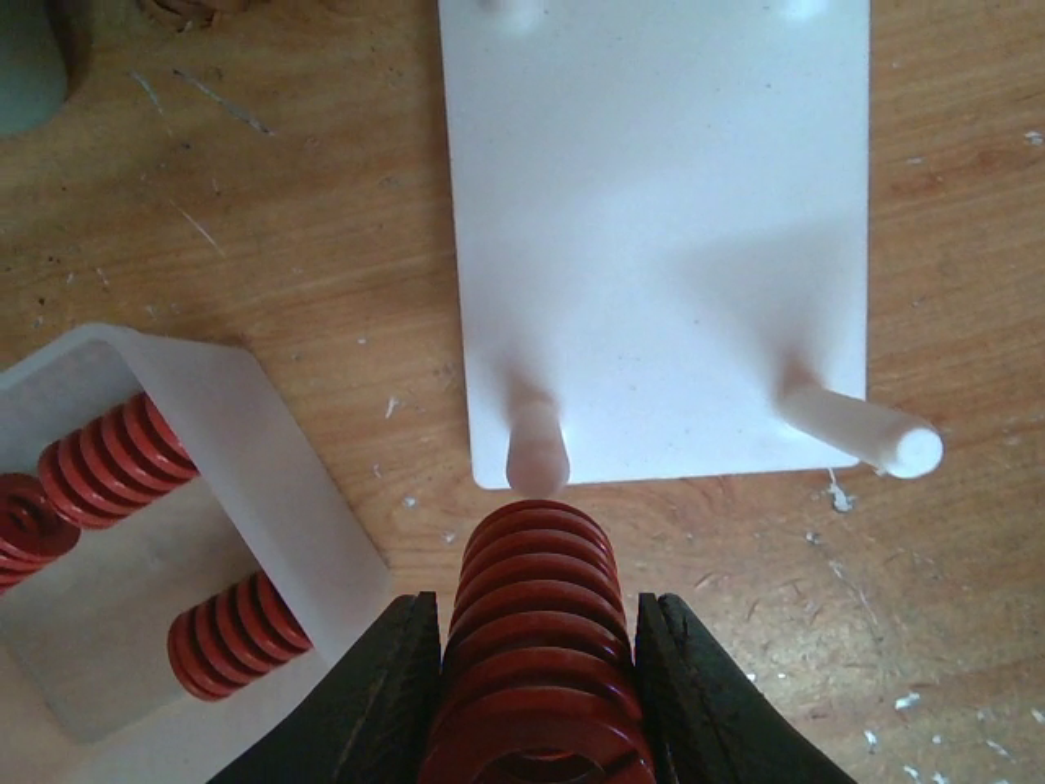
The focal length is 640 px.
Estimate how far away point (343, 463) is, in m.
0.208
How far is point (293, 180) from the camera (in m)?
0.196
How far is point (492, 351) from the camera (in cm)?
18.8
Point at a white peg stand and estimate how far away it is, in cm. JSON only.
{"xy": [658, 159], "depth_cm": 18.1}
